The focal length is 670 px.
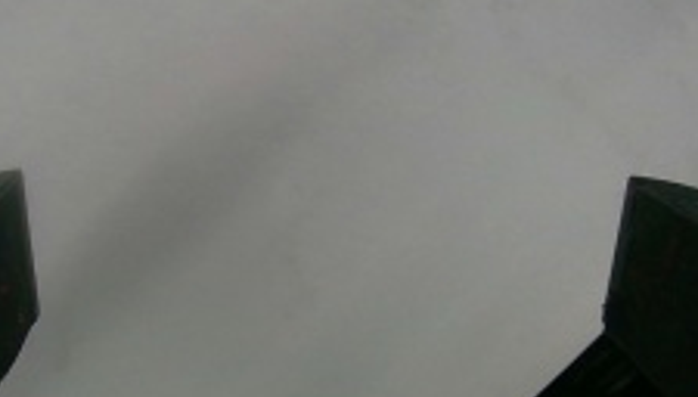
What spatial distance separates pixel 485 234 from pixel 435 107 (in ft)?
0.156

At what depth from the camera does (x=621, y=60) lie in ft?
0.782

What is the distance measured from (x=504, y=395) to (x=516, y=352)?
17mm

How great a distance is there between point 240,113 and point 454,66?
7.0 cm

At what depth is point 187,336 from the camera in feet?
0.698

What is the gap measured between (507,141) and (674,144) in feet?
0.212

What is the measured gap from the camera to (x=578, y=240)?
0.246 m

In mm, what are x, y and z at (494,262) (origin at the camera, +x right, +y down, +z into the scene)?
(48, 21, 240)

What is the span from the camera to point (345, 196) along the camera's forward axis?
0.718 feet

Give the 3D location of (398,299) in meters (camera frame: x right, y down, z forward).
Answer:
(0.016, 0.034, 0.233)

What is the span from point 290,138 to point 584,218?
0.108 m

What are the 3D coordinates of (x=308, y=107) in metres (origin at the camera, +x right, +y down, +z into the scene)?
(-0.013, -0.028, 0.207)

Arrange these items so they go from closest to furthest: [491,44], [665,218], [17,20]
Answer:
[665,218], [17,20], [491,44]

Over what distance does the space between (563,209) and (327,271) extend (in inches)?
3.30

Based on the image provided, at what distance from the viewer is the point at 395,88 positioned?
0.703 ft

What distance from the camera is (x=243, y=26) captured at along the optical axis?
0.192 m

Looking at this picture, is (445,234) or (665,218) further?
(445,234)

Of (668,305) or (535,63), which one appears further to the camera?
(535,63)

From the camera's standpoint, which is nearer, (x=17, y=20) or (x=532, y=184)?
(x=17, y=20)

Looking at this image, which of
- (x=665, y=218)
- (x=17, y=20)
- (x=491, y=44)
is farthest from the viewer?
(x=491, y=44)

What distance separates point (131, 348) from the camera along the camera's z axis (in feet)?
0.679

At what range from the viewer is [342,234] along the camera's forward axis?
8.72 inches

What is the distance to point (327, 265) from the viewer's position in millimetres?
222
